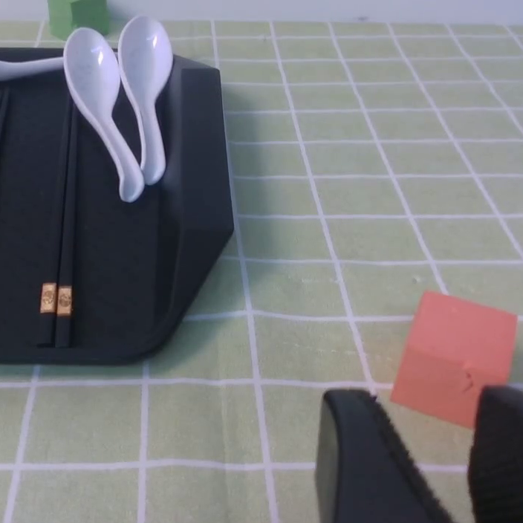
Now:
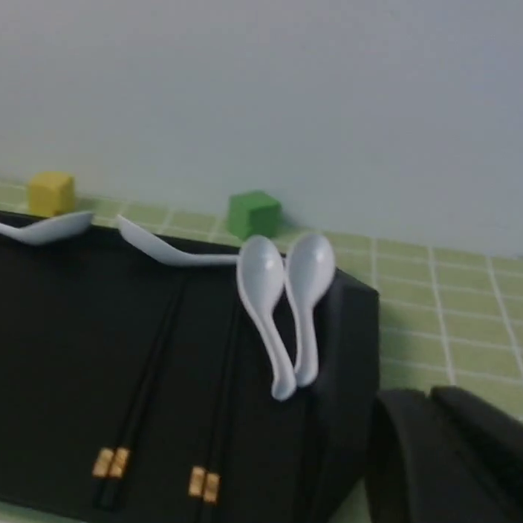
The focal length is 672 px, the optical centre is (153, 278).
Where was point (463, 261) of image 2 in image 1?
[306, 31]
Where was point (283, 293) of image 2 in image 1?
[120, 89]
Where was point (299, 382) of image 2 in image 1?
[147, 179]
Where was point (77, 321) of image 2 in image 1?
out of view
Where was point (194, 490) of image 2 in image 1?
[46, 307]
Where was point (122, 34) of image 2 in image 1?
out of view
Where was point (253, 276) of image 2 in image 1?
[84, 75]
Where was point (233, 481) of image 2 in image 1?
[87, 291]
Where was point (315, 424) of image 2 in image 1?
[167, 217]
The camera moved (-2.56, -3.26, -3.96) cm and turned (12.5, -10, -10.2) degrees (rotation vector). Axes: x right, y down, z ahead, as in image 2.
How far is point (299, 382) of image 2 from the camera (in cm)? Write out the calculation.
In image 1: (147, 179)
Lens distortion: small
Corrected for the turn = (147, 179) rotated by (-12.5, 10, 10.2) degrees = (269, 337)
Disparity in y = 337 - 382 = -45 px
Pixels from centre = 337 - 278 = 59 px
Depth = (focal length * move down - pixels from centre * move ahead) / disparity = (672 * (-3.26) - 59 * (-3.96)) / (-45) = (-2190.72 - (-233.64)) / (-45) = -1957.08 / (-45) = 43.5 cm
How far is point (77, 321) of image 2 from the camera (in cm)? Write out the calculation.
In image 1: out of view, so can't triangulate
Depth ~ 49.3 cm
